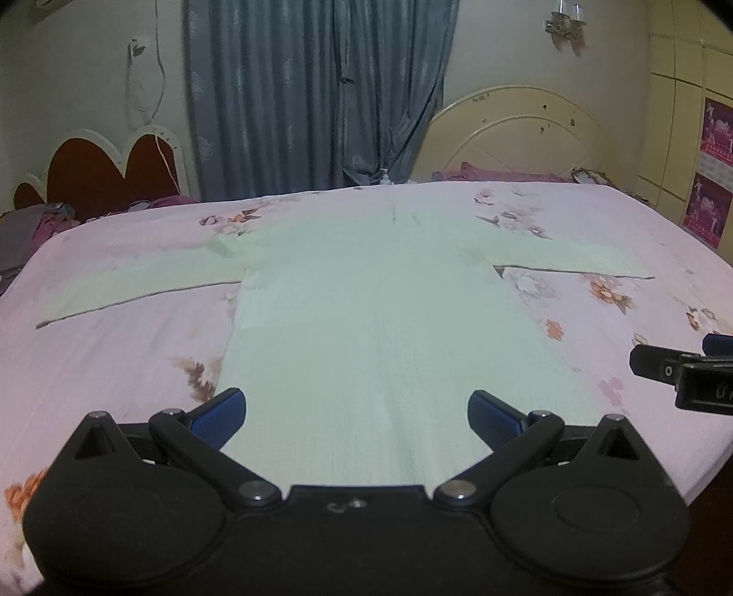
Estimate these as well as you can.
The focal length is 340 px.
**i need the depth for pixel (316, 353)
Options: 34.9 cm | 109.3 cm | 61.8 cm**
34.9 cm

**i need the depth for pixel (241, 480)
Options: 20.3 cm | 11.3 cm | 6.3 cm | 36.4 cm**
6.3 cm

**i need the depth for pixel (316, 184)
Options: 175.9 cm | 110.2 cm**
175.9 cm

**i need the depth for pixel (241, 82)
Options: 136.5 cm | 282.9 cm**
136.5 cm

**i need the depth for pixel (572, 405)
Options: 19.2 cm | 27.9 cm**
27.9 cm

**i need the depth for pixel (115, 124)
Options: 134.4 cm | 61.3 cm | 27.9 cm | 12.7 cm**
134.4 cm

